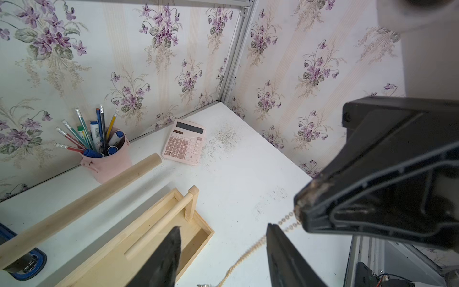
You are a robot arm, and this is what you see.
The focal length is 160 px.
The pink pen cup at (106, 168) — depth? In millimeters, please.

375 mm

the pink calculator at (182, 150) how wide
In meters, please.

0.119 m

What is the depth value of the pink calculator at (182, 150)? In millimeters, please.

538 mm

